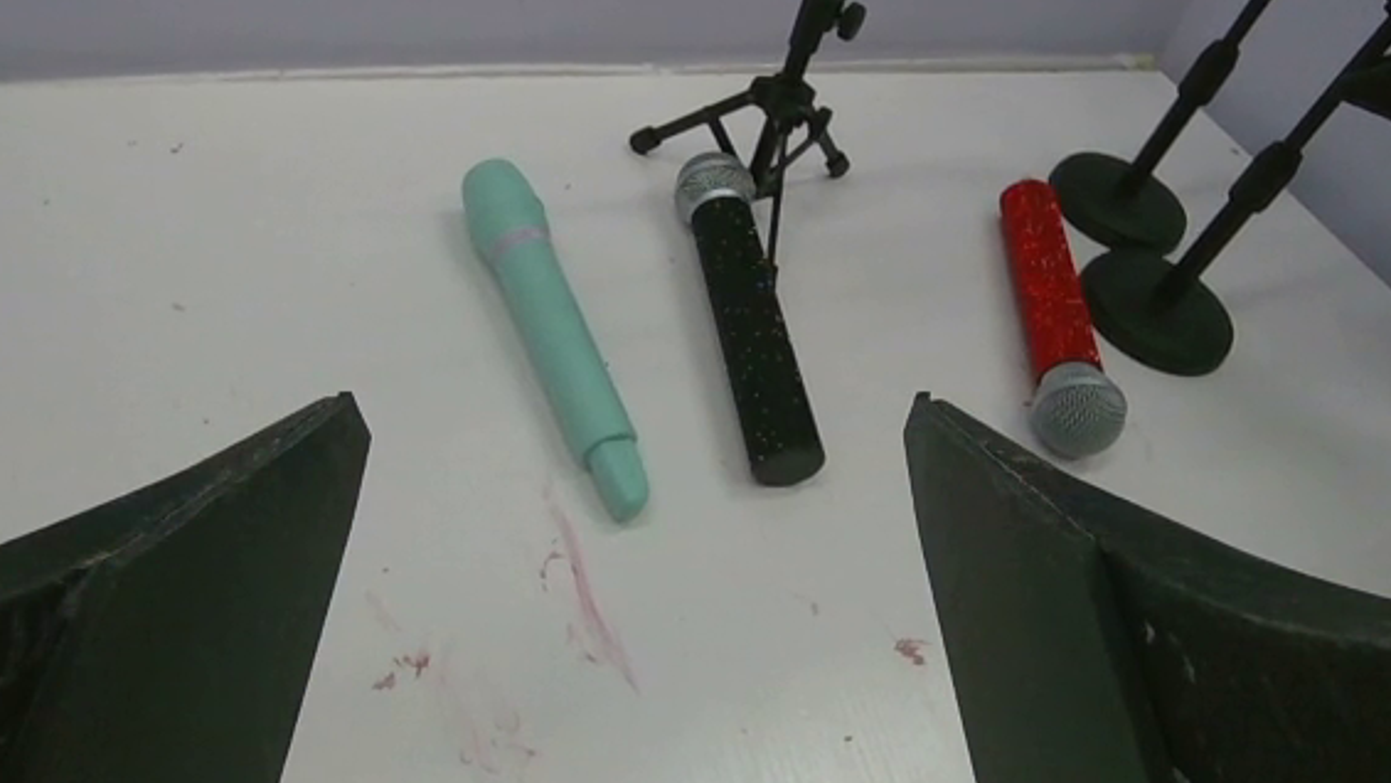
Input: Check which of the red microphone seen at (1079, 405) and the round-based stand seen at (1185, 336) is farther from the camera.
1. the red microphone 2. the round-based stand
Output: 2.
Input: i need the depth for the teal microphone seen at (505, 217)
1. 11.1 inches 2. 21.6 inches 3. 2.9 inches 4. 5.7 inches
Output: 2.
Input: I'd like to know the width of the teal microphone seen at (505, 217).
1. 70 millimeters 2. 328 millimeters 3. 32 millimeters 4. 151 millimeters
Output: 3.
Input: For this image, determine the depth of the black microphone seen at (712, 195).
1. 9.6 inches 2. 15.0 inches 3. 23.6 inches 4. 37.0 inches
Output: 3.
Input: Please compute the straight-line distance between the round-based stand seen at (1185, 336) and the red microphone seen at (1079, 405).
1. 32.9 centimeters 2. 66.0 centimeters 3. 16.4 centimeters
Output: 3.
